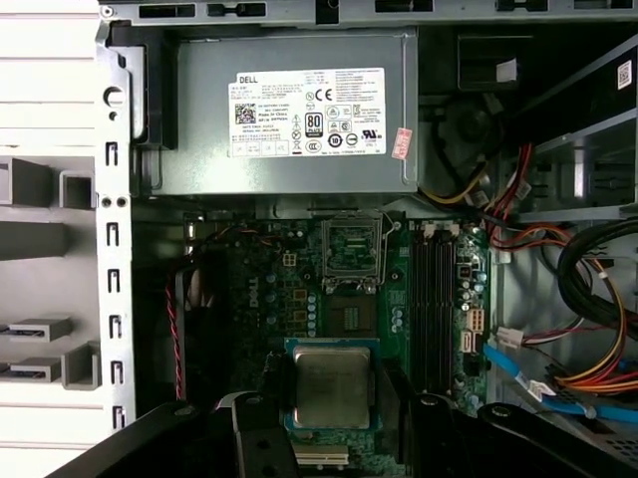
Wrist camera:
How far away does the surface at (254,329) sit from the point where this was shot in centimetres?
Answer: 34.4 cm
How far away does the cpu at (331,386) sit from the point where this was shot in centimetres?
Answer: 15.5 cm
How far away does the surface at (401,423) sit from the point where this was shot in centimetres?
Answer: 11.5 cm
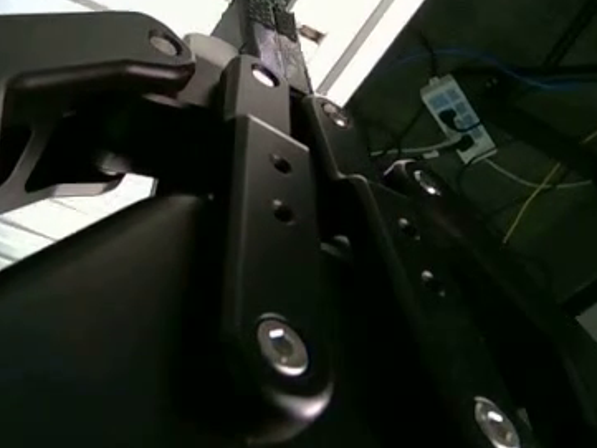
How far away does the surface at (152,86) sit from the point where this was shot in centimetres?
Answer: 11.1 cm
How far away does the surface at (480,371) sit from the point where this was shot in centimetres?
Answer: 8.9 cm
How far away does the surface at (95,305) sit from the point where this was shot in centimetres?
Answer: 7.1 cm
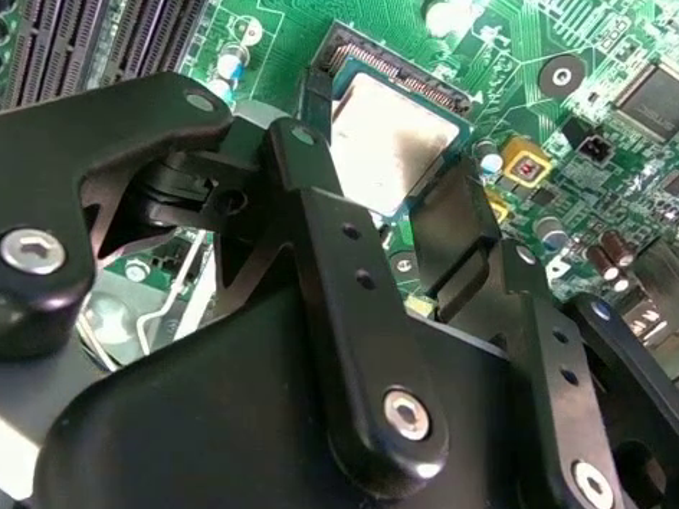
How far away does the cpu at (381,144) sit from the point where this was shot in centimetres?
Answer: 15.3 cm
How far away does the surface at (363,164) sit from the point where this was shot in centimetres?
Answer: 15.8 cm
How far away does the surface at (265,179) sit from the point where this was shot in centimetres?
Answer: 10.9 cm
